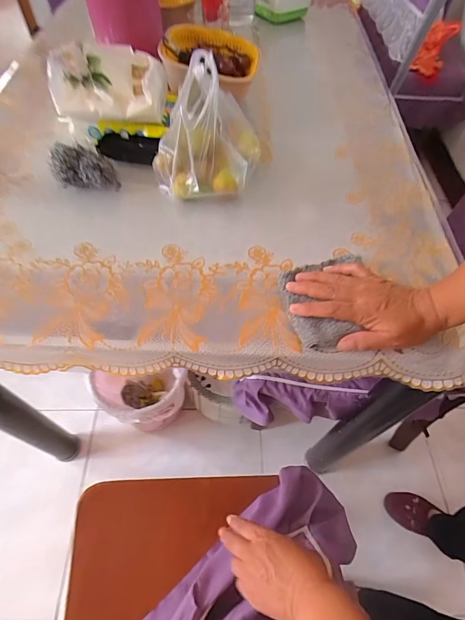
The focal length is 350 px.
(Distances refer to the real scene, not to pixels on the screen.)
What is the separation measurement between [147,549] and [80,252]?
44.8 cm

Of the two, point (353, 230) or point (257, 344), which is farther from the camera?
point (353, 230)

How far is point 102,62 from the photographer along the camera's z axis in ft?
1.702

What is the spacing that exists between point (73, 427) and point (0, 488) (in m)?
0.227

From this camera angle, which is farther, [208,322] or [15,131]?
[15,131]

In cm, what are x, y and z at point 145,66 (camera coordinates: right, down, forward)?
(-13.1, -36.4, 52.5)

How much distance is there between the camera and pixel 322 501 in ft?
1.875

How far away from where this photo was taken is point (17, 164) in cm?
59.3

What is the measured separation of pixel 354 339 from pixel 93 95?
1.748 ft

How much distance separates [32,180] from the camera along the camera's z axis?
56.8 centimetres

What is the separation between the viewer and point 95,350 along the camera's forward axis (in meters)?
0.401

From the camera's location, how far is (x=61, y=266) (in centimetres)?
46.0

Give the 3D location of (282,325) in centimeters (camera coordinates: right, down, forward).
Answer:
(6.0, 1.8, 41.8)

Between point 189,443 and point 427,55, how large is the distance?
5.366 ft

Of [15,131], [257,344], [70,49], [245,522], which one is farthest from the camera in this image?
[15,131]

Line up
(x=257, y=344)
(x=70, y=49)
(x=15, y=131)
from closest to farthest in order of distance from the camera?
1. (x=257, y=344)
2. (x=70, y=49)
3. (x=15, y=131)

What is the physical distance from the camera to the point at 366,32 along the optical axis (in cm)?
92.2

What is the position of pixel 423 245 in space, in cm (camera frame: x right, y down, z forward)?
(27.5, -9.3, 50.5)

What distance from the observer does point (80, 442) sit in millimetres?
1007

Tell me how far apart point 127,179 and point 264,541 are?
1.882 ft

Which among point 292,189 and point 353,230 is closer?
point 353,230

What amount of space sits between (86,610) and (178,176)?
0.636 metres

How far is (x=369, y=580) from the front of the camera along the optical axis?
0.913 m
